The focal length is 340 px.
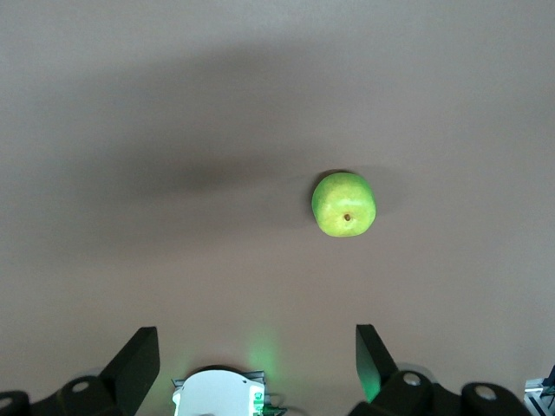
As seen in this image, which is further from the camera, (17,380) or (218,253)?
(17,380)

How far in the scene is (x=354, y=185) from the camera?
412mm

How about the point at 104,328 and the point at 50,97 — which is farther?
the point at 104,328

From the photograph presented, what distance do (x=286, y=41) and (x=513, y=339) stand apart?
678mm

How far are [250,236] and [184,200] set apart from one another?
0.356ft

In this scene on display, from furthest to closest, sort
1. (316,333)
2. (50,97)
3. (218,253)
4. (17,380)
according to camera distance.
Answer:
(17,380), (316,333), (218,253), (50,97)

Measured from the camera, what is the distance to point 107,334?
0.604 m

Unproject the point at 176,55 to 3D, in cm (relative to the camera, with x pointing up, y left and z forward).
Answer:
(17.3, 11.5, 37.3)

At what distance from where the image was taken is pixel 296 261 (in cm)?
52.8

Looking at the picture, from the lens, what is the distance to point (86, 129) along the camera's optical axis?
414 mm

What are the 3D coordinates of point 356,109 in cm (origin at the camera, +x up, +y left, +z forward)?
(12.2, -9.4, 41.0)

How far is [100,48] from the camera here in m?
0.368

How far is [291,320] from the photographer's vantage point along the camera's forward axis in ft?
1.957

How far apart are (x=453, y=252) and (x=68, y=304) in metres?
0.639

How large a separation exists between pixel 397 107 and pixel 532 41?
0.158m

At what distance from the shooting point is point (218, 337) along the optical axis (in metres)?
0.615

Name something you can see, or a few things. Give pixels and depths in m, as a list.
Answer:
- apple [344, 204]: 0.406 m

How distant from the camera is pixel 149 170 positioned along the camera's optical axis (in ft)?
1.455
